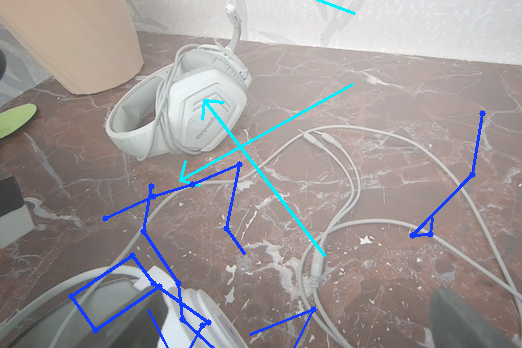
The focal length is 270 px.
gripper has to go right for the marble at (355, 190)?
yes

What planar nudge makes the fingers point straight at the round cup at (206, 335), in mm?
left: 47; down: 71

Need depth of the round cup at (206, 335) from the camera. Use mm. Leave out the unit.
152

